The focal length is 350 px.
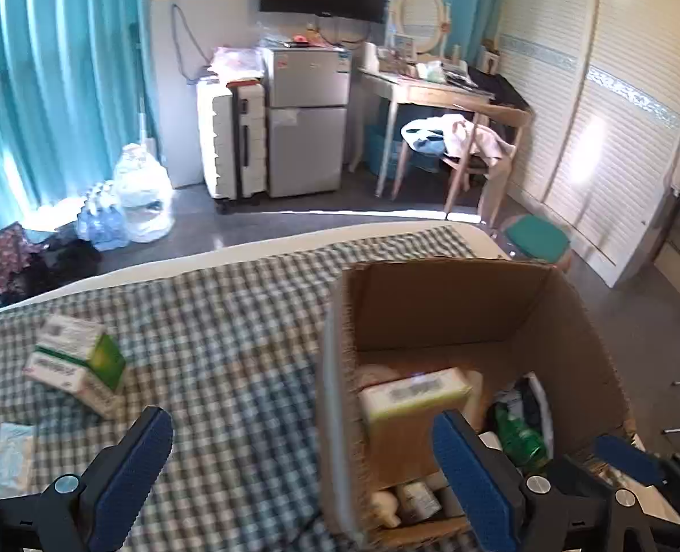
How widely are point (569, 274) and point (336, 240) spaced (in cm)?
177.4

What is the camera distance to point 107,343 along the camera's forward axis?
0.975 ft

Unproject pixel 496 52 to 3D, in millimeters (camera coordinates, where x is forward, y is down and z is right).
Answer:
(2013, -1644, 1173)

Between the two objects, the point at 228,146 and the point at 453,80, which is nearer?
the point at 228,146

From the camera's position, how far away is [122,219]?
1.371 metres

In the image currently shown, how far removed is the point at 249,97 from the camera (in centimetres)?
140.6

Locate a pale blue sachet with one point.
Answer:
(10, 459)

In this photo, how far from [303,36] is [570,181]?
1.794 meters

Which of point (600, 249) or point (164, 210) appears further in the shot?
point (600, 249)

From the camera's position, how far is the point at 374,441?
21.8cm

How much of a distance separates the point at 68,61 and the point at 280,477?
6.834ft

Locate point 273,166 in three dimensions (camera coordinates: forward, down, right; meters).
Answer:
(1.689, -0.555, -0.321)

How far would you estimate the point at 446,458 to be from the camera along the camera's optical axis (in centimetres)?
9.7

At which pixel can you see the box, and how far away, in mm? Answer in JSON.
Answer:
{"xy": [458, 296], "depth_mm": 369}

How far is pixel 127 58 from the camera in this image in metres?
1.333

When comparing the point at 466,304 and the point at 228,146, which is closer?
the point at 466,304

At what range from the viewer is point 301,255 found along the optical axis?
1.655ft

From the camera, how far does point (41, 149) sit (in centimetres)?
135.8

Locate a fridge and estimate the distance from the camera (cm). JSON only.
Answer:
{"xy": [307, 118], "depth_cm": 159.7}

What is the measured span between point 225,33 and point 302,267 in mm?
1672
